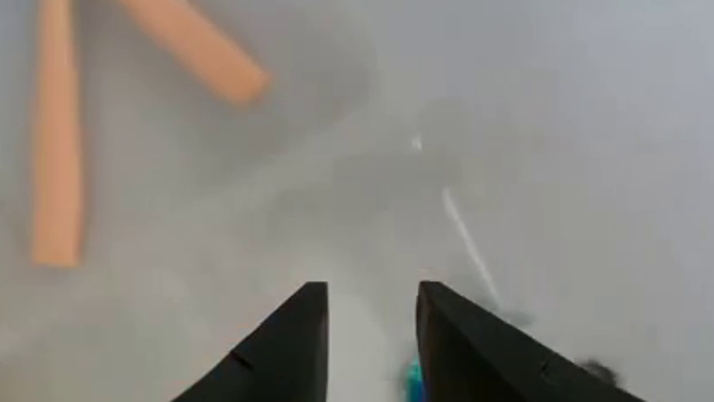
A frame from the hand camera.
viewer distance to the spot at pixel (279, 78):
24 centimetres
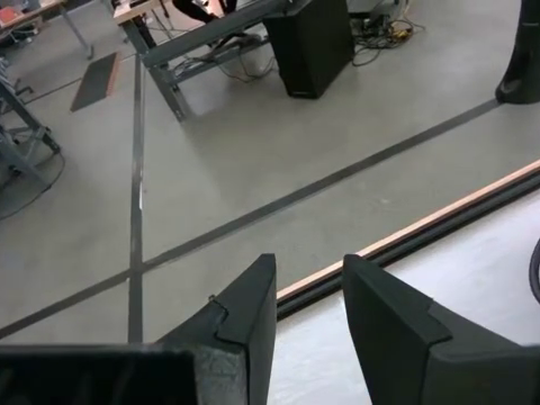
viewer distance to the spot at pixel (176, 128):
285 centimetres
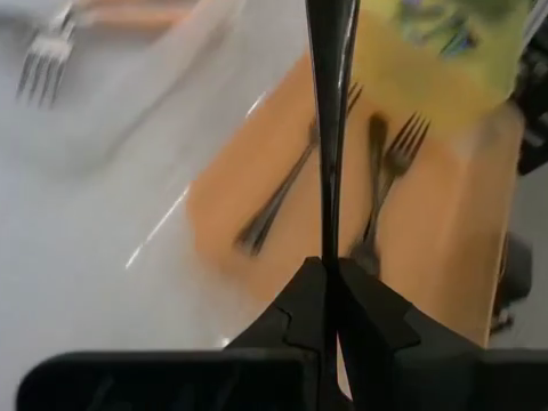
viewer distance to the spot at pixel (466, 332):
23 centimetres
